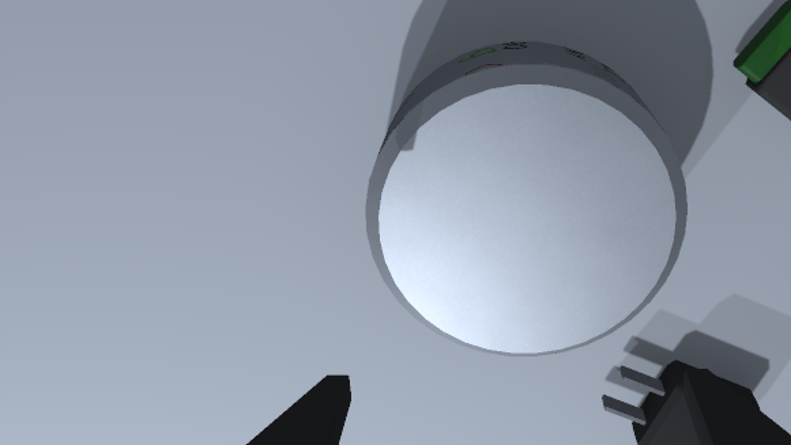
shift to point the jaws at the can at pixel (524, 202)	0.3 centimeters right, 2.3 centimeters up
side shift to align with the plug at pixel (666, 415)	5.0 centimeters right
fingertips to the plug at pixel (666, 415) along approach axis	6.4 centimeters
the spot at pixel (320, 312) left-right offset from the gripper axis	6.2 centimeters left
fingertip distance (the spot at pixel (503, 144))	5.8 centimeters
